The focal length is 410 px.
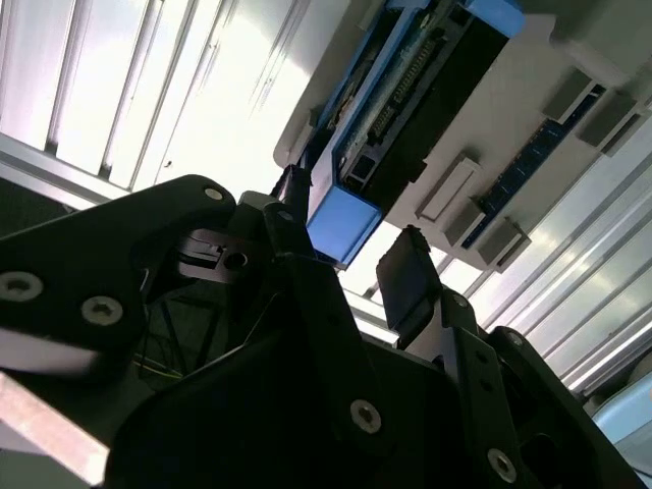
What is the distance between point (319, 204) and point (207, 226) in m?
0.06

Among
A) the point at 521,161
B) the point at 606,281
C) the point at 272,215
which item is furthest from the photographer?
the point at 606,281

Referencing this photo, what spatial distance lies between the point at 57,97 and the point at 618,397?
548 millimetres

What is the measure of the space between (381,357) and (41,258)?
0.07 meters

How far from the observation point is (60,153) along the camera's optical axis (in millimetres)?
299

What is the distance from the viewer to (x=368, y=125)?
5.55 inches

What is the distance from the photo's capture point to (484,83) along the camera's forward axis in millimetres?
268

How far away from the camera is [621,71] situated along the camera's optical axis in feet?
0.45

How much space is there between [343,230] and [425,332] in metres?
0.05

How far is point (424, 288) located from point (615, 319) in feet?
1.21

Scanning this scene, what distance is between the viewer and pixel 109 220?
79 mm

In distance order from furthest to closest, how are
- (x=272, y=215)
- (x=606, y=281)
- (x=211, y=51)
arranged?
1. (x=606, y=281)
2. (x=211, y=51)
3. (x=272, y=215)

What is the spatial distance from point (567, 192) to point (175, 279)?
1.057 feet

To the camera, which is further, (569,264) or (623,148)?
(569,264)

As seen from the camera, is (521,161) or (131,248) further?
(521,161)

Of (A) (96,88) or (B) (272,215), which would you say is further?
(A) (96,88)

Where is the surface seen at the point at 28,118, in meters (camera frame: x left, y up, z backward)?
(0.212, 0.089, -0.286)

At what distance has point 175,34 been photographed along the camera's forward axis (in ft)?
0.85

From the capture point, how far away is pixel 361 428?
0.201 ft

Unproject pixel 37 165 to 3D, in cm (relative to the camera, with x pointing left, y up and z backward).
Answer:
(21.8, 5.9, -30.4)

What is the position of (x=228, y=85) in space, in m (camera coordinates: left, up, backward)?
(0.065, 0.108, -0.277)

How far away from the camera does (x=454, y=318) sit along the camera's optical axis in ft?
0.36

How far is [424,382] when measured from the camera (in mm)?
87
